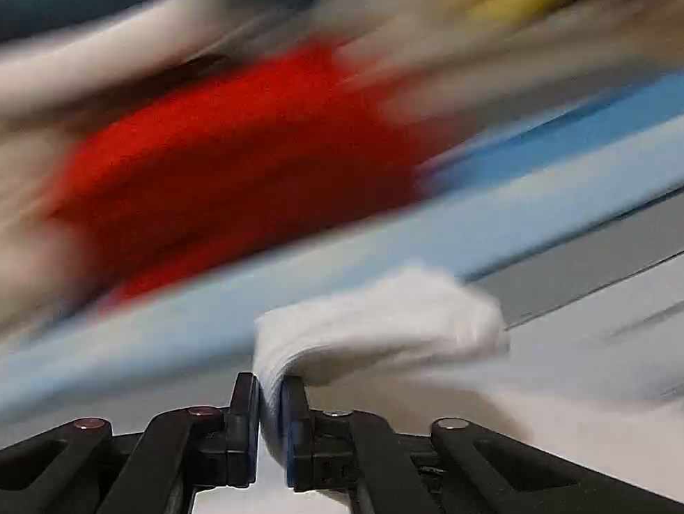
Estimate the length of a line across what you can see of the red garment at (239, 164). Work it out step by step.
Physical size ≈ 44.8 cm
Opposite edges: (68, 223), (382, 116)
Size in the image = sqrt((382 - 68)^2 + (223 - 116)^2) = 332 px
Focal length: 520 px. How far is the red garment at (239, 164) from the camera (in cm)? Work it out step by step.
Distance from the camera = focal length * physical size / size in the image = 520 * 44.8 / 332 = 70.2 cm
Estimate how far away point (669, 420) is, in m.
0.269
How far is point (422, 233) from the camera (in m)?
0.599
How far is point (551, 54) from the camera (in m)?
1.065
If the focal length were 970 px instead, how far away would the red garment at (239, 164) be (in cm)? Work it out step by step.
Distance from the camera = focal length * physical size / size in the image = 970 * 44.8 / 332 = 130.9 cm
